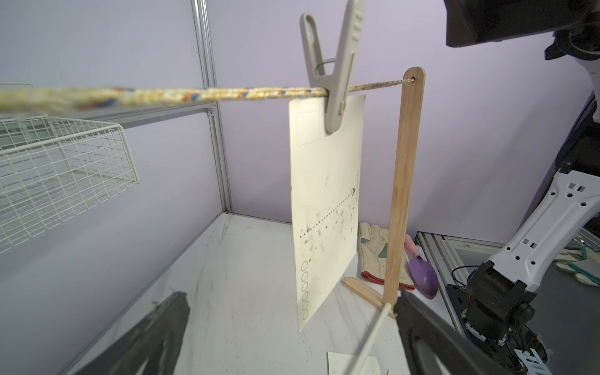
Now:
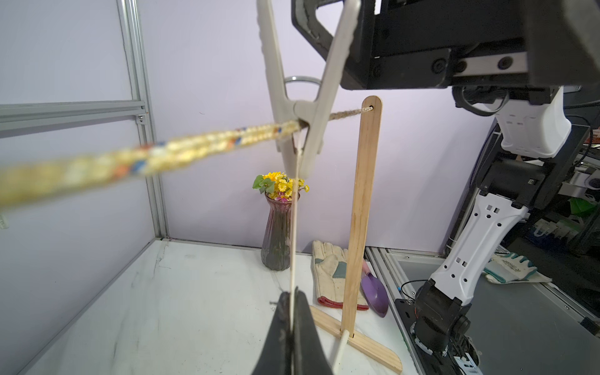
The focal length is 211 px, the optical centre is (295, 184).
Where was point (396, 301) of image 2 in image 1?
[447, 286]
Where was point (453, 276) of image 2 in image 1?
[517, 258]
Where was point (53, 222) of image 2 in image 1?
[156, 190]
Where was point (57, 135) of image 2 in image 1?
[156, 125]
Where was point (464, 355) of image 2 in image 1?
[528, 350]
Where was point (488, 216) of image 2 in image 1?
[570, 194]
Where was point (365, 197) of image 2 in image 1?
[407, 170]
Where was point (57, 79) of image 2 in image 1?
[155, 82]
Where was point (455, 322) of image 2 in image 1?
[515, 308]
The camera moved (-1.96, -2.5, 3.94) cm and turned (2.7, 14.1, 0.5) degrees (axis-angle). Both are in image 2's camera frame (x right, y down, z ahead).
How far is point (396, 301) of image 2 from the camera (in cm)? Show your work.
Same point in image 1: (447, 286)
Lens distortion: small, but non-square pixels can throw off triangulation
Depth by eye: about 56.0 cm
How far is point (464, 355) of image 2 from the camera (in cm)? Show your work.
Same point in image 1: (528, 350)
Lens distortion: small, but non-square pixels can throw off triangulation
Depth by eye: about 46.0 cm
